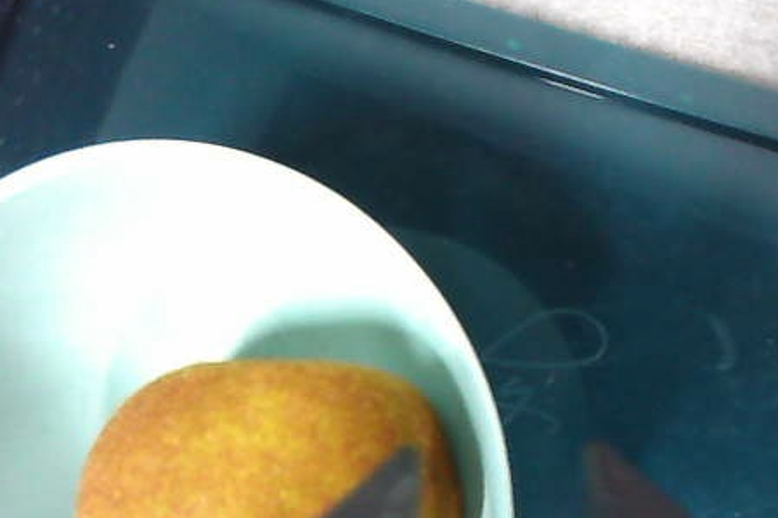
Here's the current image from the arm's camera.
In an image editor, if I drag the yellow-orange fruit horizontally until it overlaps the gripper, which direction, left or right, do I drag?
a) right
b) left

a

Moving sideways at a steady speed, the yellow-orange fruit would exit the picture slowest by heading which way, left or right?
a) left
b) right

b

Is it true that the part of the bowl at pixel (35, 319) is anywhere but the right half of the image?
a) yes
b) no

a

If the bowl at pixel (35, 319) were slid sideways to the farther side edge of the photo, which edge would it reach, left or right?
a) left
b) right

b

